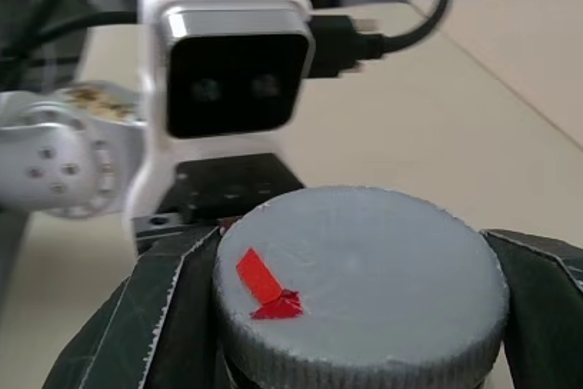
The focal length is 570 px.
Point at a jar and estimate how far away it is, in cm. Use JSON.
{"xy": [362, 386], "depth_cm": 7.6}
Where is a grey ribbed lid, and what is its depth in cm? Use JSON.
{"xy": [396, 333], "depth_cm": 7.8}
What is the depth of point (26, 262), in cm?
31.3
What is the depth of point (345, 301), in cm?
8.3
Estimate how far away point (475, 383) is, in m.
0.082
